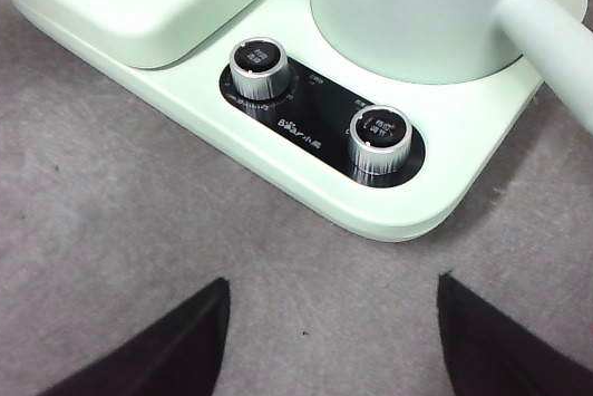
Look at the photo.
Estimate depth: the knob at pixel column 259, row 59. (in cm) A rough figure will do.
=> 29 cm.
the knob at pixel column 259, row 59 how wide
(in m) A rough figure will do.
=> Just about 0.03 m.
